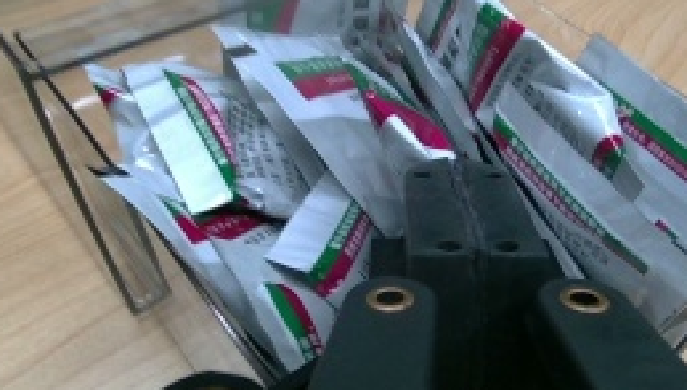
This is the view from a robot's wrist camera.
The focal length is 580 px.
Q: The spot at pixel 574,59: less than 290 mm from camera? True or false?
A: True.
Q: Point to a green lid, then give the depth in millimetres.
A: I don't see a green lid.
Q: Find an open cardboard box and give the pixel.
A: I can't see the open cardboard box here.
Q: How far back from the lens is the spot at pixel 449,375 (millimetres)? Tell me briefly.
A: 83 mm.
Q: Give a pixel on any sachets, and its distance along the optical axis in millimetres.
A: 338,123, 151 mm
